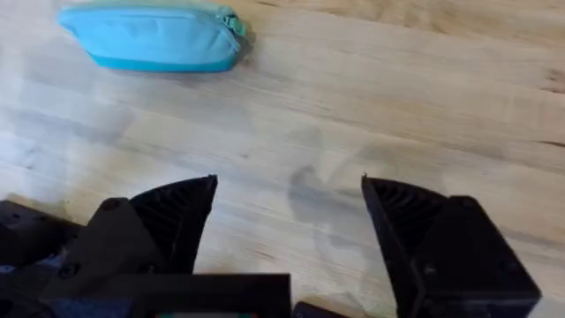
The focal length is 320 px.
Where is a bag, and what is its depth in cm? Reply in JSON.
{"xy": [151, 37], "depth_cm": 39.8}
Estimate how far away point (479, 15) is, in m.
0.392
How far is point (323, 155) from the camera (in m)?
0.427
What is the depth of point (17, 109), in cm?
51.6
